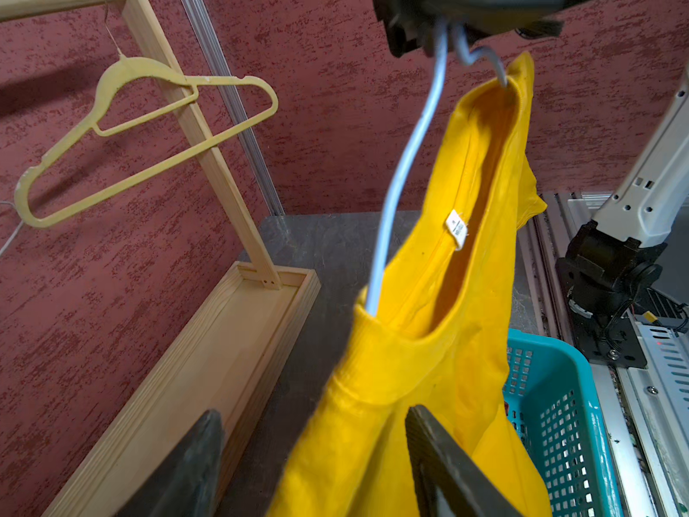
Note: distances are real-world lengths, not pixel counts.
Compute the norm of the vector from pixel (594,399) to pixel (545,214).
Around 46.8 centimetres.
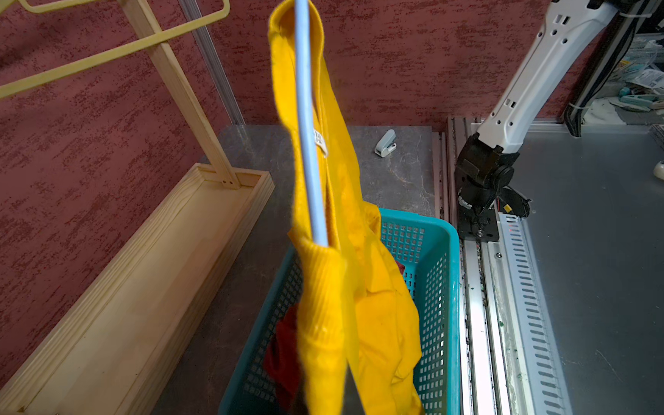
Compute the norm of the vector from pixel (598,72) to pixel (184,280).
Around 101.7 centimetres.
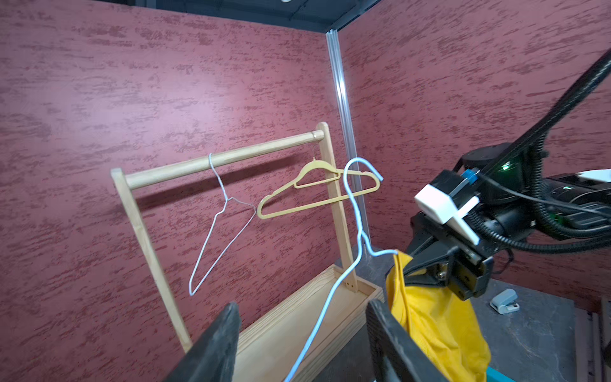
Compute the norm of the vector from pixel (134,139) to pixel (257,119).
Around 34.4 centimetres.
